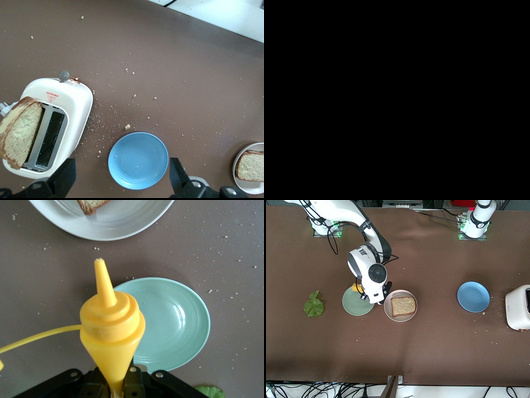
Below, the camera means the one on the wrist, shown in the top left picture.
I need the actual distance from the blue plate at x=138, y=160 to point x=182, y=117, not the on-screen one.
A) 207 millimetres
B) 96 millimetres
A) 207 millimetres
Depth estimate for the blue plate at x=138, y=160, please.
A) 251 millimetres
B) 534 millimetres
B) 534 millimetres
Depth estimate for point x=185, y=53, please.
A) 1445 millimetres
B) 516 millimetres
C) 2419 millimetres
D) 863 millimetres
B) 516 millimetres
